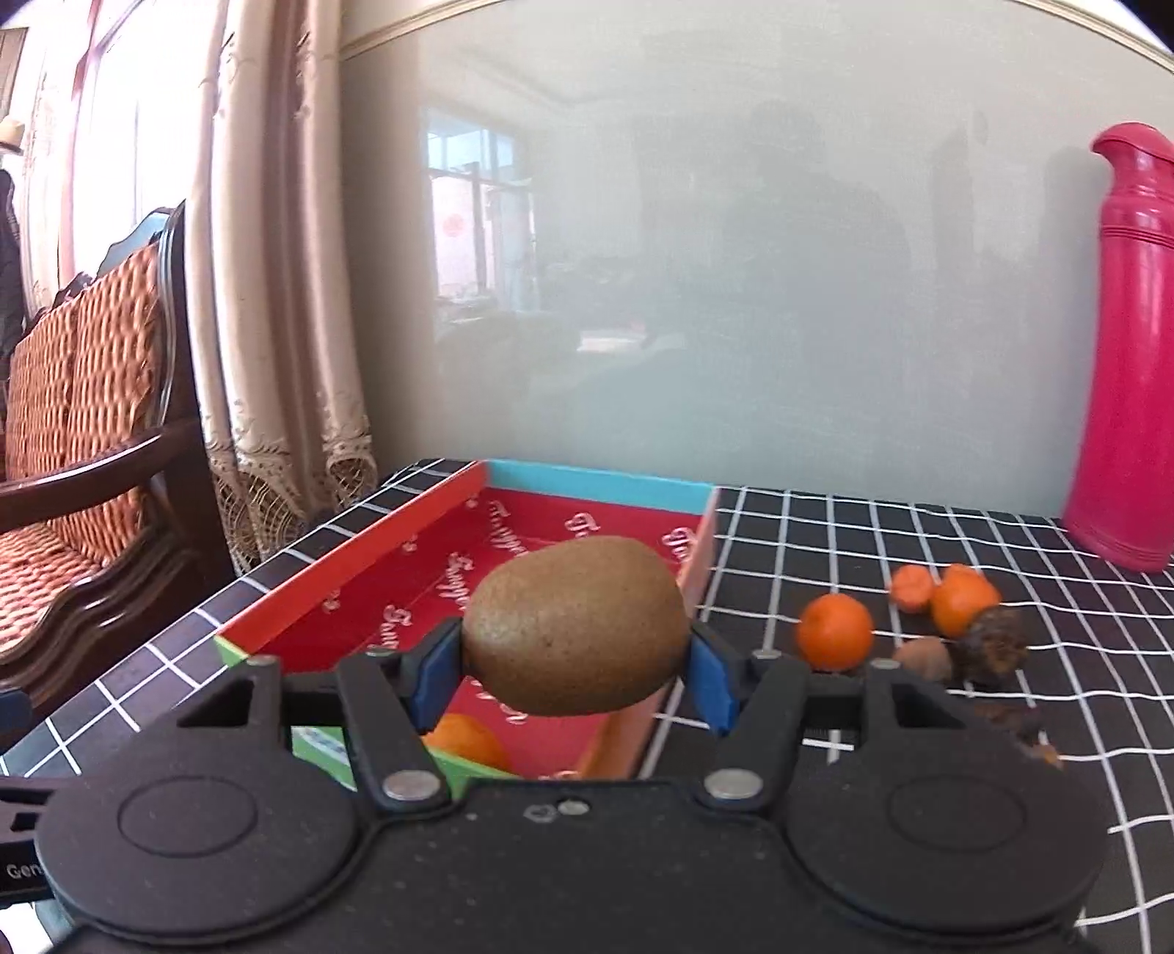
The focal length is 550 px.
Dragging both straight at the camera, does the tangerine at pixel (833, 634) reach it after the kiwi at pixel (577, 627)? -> yes
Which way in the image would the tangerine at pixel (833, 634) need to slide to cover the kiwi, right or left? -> left
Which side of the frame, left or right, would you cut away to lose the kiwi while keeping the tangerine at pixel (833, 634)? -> left
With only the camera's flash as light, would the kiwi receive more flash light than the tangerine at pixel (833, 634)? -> yes
